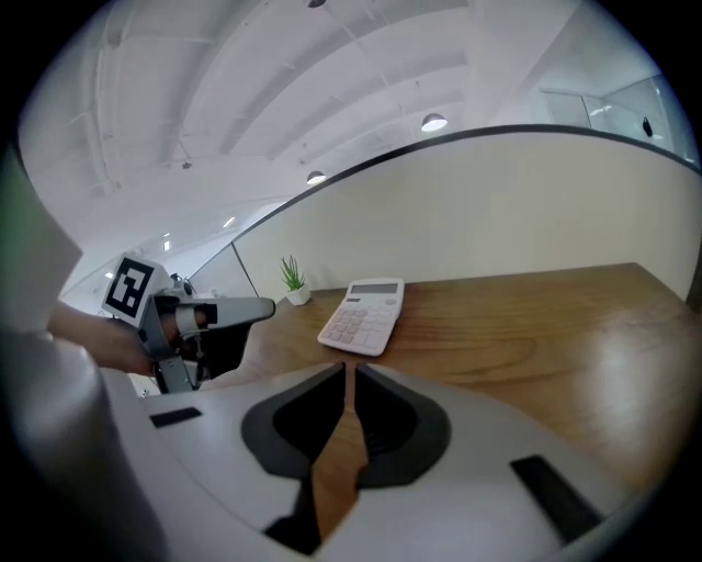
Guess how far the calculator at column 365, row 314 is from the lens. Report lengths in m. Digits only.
0.270
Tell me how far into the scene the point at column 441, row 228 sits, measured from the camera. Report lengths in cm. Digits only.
27.4
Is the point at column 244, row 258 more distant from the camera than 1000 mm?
nope
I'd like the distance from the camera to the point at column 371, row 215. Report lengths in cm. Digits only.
32.3
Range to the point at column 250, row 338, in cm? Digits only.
35.7
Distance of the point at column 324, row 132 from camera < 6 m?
yep
